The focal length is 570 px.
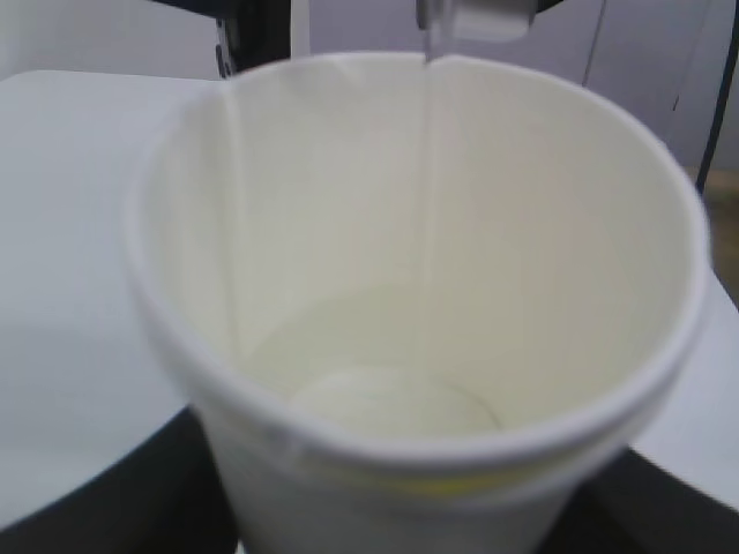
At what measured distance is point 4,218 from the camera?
327mm

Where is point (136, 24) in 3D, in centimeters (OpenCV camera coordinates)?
(-21.3, -21.3, 52.4)

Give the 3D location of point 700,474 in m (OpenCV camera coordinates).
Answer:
(0.119, 0.078, 0.206)

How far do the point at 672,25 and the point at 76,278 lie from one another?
0.839 m

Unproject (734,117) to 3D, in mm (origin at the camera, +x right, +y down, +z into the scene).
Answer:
(630, -243, 988)

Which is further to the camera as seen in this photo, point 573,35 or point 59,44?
point 573,35

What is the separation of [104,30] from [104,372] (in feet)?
1.346

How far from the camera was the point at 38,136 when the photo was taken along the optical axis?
0.420 m

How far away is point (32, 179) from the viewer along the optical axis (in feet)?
1.200

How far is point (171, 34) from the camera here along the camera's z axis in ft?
1.730

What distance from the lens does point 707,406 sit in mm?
233

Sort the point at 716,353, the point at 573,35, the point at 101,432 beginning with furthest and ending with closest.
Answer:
1. the point at 573,35
2. the point at 716,353
3. the point at 101,432

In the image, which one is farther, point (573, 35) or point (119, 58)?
point (573, 35)

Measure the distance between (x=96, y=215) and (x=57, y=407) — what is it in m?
0.146

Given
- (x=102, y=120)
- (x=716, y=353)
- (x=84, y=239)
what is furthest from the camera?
(x=102, y=120)

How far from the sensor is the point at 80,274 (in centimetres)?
28.7

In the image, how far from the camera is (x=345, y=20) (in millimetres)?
863

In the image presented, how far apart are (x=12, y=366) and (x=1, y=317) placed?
35mm

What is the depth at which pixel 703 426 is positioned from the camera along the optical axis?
8.86 inches

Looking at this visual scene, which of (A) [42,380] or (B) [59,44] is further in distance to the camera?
(B) [59,44]

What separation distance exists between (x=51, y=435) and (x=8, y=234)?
0.153m

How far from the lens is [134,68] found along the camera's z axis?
543 mm

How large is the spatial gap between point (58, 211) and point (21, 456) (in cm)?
17.6
